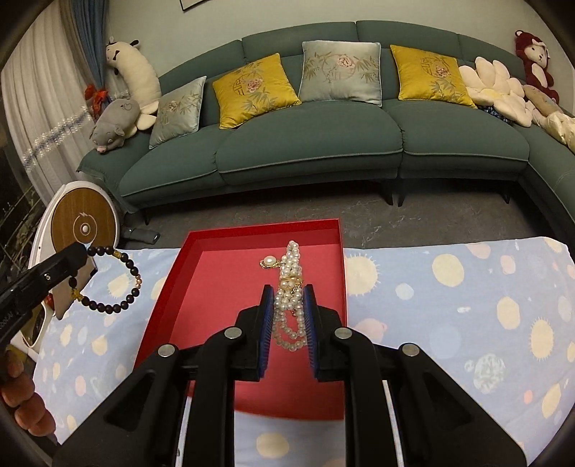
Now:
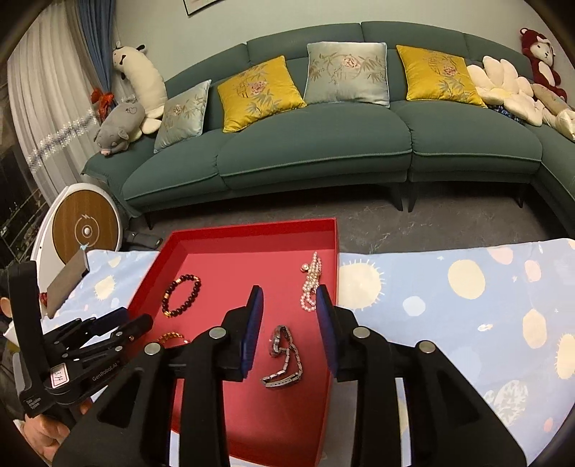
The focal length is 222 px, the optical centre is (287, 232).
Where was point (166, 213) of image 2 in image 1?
[162, 208]
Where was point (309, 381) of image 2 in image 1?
hidden
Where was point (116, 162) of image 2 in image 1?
[111, 159]
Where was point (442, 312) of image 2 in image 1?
[427, 296]
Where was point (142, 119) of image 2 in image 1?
[137, 115]
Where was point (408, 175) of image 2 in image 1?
[398, 173]
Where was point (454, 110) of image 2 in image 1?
[444, 111]
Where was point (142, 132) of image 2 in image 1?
[137, 128]
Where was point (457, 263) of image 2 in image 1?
[440, 257]
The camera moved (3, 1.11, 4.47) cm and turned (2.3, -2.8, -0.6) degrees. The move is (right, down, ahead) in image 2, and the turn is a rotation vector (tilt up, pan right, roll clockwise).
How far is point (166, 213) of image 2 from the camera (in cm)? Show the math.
Match in image 1: (162, 208)
Lens distortion: too large to triangulate
Depth ≈ 135.6 cm
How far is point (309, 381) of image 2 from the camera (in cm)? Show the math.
Match in image 1: hidden, so can't triangulate
Depth ≈ 16.2 cm
